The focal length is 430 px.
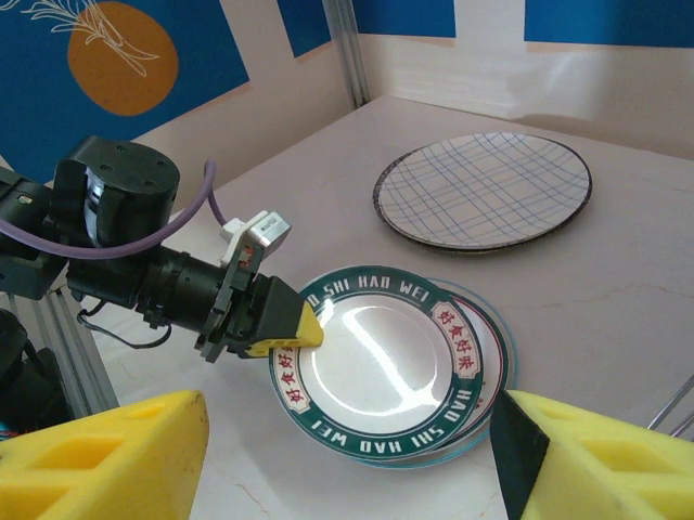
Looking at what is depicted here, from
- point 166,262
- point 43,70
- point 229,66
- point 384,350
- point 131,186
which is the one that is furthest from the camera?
point 229,66

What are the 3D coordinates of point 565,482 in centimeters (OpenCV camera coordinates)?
(3.4, 3.4, 6.5)

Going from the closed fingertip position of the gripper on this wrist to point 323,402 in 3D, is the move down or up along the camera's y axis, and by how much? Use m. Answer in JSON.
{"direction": "down", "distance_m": 0.085}

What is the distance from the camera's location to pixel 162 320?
326mm

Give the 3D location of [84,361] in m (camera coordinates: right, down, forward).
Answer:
(-0.325, 0.126, 0.526)

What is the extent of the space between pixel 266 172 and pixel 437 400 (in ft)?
1.85

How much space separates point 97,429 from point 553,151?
613 mm

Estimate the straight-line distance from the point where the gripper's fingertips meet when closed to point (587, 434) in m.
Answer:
0.05

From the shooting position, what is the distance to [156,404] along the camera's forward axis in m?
0.08

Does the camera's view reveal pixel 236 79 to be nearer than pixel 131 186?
No

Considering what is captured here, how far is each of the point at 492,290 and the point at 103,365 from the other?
0.47m

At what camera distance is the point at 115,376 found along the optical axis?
0.49 meters

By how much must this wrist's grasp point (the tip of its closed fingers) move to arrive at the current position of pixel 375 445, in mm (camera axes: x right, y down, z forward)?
(22, 109, 232)

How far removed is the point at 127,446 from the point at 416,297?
1.138 ft

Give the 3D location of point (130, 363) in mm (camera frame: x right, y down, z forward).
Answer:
(-255, 123, 505)

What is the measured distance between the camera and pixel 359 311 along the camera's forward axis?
0.40 m

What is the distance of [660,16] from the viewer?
488 millimetres

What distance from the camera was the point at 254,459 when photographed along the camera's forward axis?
1.239ft

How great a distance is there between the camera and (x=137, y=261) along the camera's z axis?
30.3 centimetres

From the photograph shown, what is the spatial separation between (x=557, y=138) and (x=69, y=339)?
0.75 m

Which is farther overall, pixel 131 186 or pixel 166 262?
pixel 166 262

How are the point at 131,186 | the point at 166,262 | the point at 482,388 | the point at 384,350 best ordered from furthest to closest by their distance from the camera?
1. the point at 384,350
2. the point at 482,388
3. the point at 166,262
4. the point at 131,186

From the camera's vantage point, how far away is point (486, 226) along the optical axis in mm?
493

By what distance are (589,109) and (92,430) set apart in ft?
2.32

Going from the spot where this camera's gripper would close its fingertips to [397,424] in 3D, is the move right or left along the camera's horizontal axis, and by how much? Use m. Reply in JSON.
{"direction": "right", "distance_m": 0.040}

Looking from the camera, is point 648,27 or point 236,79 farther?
point 236,79

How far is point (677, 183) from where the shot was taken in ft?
1.66
